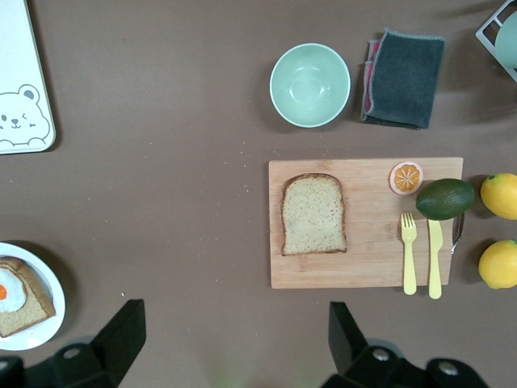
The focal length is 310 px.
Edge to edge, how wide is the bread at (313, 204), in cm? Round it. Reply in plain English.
The bread at (313, 204) measures 11 cm across.
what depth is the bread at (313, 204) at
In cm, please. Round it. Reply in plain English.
The bread at (313, 204) appears at a camera distance of 54 cm.
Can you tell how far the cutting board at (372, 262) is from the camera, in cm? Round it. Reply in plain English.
From the lens, the cutting board at (372, 262) is about 57 cm away.
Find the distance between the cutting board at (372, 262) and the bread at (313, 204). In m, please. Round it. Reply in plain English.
In the real scene, the cutting board at (372, 262) and the bread at (313, 204) are separated by 0.16 m, point to point.
